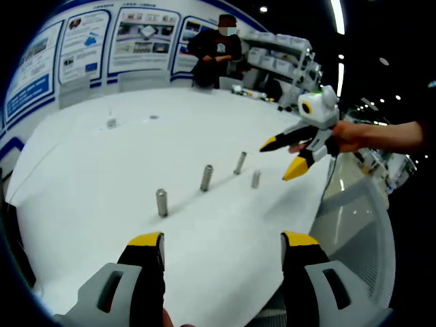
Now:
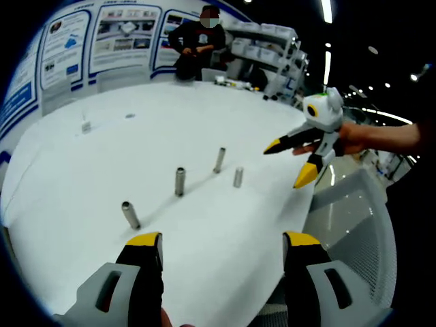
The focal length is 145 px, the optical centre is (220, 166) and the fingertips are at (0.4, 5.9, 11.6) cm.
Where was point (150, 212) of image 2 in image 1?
[177, 203]
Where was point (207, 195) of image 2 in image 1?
[228, 192]
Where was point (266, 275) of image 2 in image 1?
[269, 276]
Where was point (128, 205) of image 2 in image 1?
[163, 192]
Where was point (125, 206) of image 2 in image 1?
[160, 192]
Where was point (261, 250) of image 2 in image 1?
[271, 250]
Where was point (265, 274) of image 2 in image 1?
[268, 274]
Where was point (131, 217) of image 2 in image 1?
[162, 204]
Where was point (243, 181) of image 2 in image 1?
[260, 183]
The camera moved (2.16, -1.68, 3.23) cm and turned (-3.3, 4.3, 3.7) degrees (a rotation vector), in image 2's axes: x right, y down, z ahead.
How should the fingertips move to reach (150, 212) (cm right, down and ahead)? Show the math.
In image 1: (177, 203)
Lens distortion: too large to triangulate
Depth by eye ≈ 20.1 cm
Right of the camera ≈ -11.0 cm
Down from the camera ≈ 7.3 cm
From the fingertips = (right, down, depth) − fingertips = (-11.0, 7.3, 20.1) − (0.4, 5.9, 11.6) = (-11.4, 1.4, 8.5) cm
Is that point where the fingertips would close? no
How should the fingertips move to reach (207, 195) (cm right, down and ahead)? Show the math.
In image 1: (228, 192)
Lens distortion: small
With the camera's turn undone = (228, 192) rotated by (3.3, -4.3, -3.7) degrees = (218, 183)
Shift in y = 183 − 195 = -12 px
Pixels from centre = 183 − 166 = 17 px
Depth = (focal length × move down − pixels from centre × move ahead) ÷ shift = (145 × (-1.68) − 17 × 3.23) ÷ (-12) = (-243.6 − 54.91) ÷ (-12) = -298.51 ÷ (-12) = 24.9 cm
Right of the camera = (x − centre x) × depth ÷ focal length = (207 − 220) × 24.9 ÷ 145 = -2.2 cm
Down from the camera = (y − centre y) × depth ÷ focal length = (195 − 166) × 24.9 ÷ 145 = 5.0 cm
From the fingertips = (right, down, depth) − fingertips = (-2.2, 5.0, 24.9) − (0.4, 5.9, 11.6) = (-2.6, -0.9, 13.3) cm
Is that point where the fingertips would close? no
